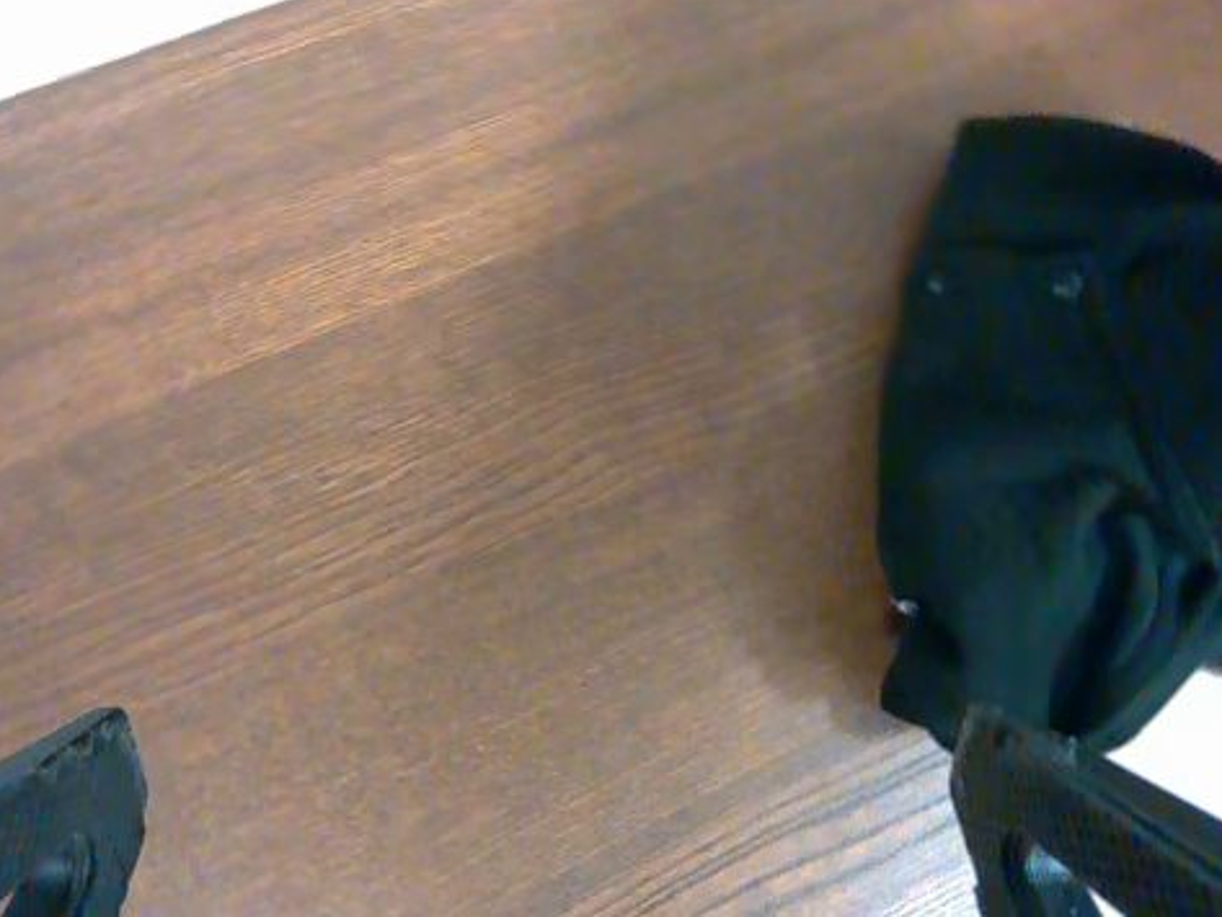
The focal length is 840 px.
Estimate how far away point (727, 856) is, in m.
0.303
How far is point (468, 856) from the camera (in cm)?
29.7
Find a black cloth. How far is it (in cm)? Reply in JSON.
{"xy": [1130, 404], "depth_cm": 27.4}
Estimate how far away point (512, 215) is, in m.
0.347
